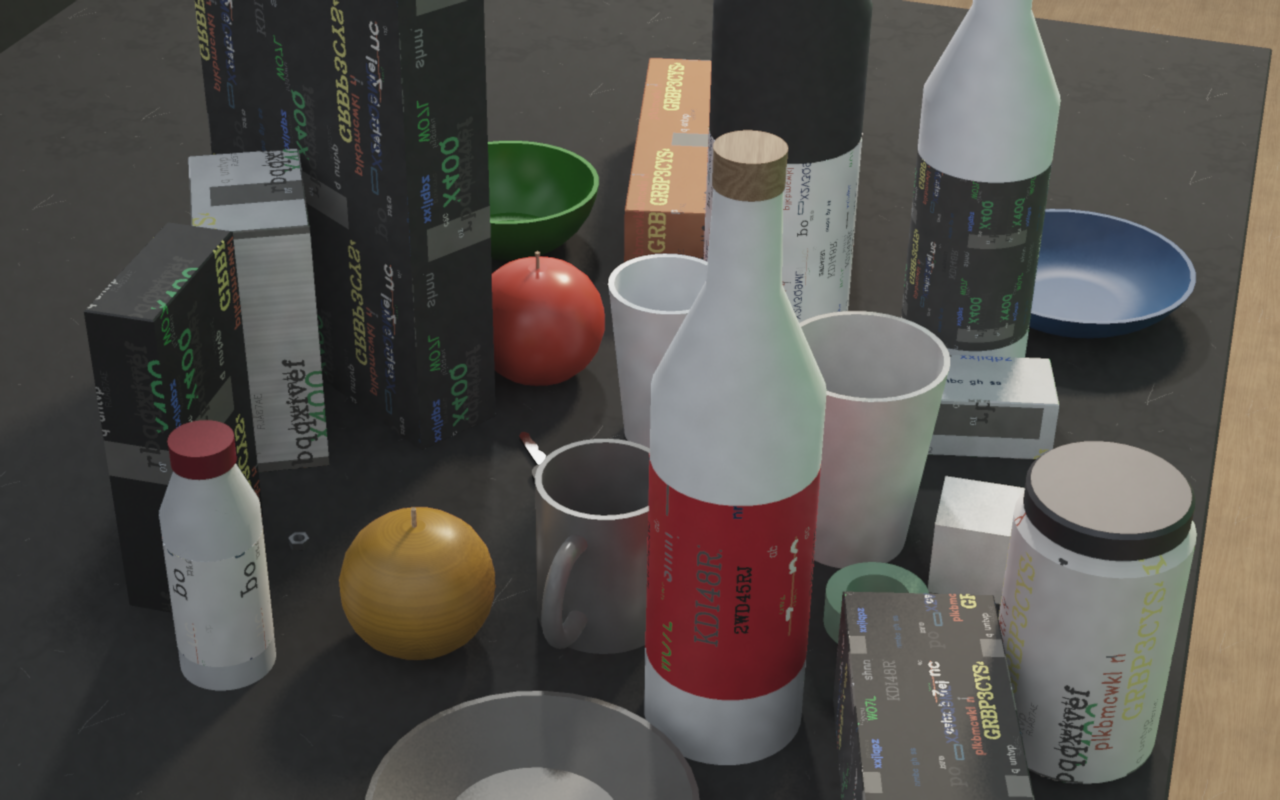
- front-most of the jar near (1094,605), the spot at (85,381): The jar near (1094,605)
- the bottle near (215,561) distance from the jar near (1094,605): 40.0 cm
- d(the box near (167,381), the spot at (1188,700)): 148.1 cm
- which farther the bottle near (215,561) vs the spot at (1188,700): The spot at (1188,700)
